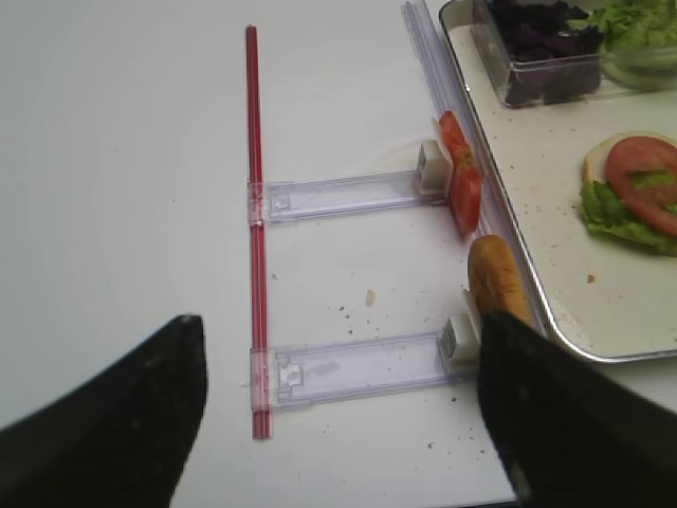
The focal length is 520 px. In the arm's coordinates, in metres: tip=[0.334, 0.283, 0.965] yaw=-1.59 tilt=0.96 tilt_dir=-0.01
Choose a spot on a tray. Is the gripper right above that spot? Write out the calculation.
Tray: at (605, 293)
Going straight down, the gripper lands at: (342, 481)
Offset right in the image ≈ 0.179 m
Offset up in the image ≈ 0.112 m
Image right, in the arm's axes = (cos(yaw), sin(yaw)) = (cos(-1.59), sin(-1.59)) = (-0.019, -1.000)
Image up, in the arm's axes = (-sin(yaw), cos(yaw)) = (1.000, -0.019)
Move = offset right × image right + offset up × image up = 0.179 × (-0.019, -1.000) + 0.112 × (1.000, -0.019) = (0.109, -0.181) m
Goal = tip + move = (0.334, 0.283) + (0.109, -0.181) = (0.443, 0.102) m
Length of the move = √(0.109² + (-0.181)²) = 0.211 m
Lined up (within 0.02 m)? 0.211 ≥ 0.02, so no
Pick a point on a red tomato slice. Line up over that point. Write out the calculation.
Red tomato slice: at (467, 179)
Going straight down, the gripper lands at: (342, 481)
Offset right in the image ≈ 0.086 m
Offset up in the image ≈ 0.176 m
Image right, in the arm's axes = (cos(yaw), sin(yaw)) = (cos(-1.59), sin(-1.59)) = (-0.019, -1.000)
Image up, in the arm's axes = (-sin(yaw), cos(yaw)) = (1.000, -0.019)
Move = offset right × image right + offset up × image up = 0.086 × (-0.019, -1.000) + 0.176 × (1.000, -0.019) = (0.174, -0.089) m
Goal = tip + move = (0.334, 0.283) + (0.174, -0.089) = (0.508, 0.194) m
Length of the move = √(0.174² + (-0.089)²) = 0.195 m
Lined up to begin with (within 0.02 m)? 0.195 ≥ 0.02, so no
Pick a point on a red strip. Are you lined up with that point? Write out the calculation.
Red strip: at (259, 293)
Going straight down, the gripper lands at: (342, 481)
Offset right in the image ≈ -0.056 m
Offset up in the image ≈ 0.120 m
Image right, in the arm's axes = (cos(yaw), sin(yaw)) = (cos(-1.59), sin(-1.59)) = (-0.019, -1.000)
Image up, in the arm's axes = (-sin(yaw), cos(yaw)) = (1.000, -0.019)
Move = offset right × image right + offset up × image up = -0.056 × (-0.019, -1.000) + 0.120 × (1.000, -0.019) = (0.121, 0.054) m
Goal = tip + move = (0.334, 0.283) + (0.121, 0.054) = (0.455, 0.337) m
Length of the move = √(0.121² + 0.054²) = 0.133 m
Lined up (within 0.02 m)? 0.133 ≥ 0.02, so no
